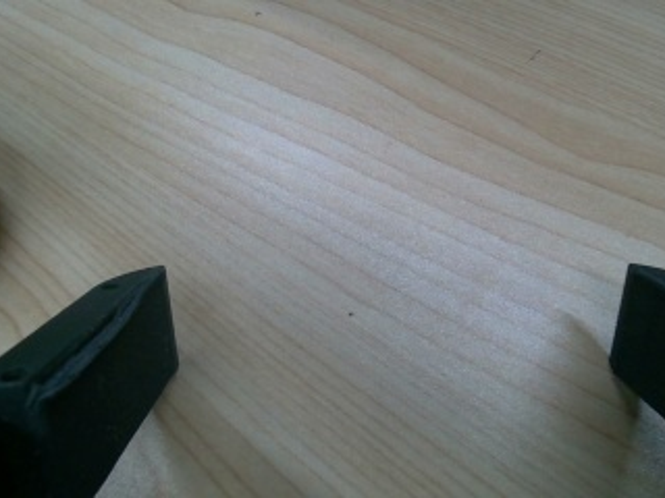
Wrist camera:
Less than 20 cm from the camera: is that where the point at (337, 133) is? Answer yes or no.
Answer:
Yes
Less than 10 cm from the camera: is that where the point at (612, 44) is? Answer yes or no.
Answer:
No
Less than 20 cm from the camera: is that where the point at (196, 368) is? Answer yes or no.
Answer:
Yes
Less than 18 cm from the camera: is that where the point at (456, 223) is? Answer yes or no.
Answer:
Yes
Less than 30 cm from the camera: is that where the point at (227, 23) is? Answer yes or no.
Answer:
Yes
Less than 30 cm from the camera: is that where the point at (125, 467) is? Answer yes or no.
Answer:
Yes
